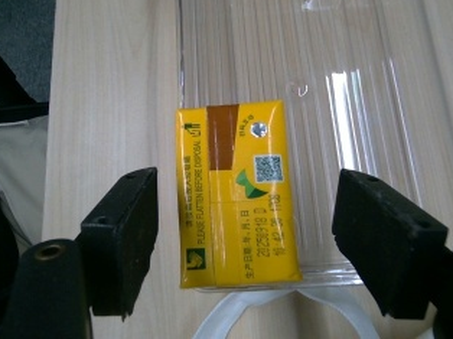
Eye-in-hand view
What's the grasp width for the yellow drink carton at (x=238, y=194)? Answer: 3.8 cm.
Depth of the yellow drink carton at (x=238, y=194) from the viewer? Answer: 10.6 cm.
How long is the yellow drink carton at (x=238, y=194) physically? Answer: 6.2 cm.
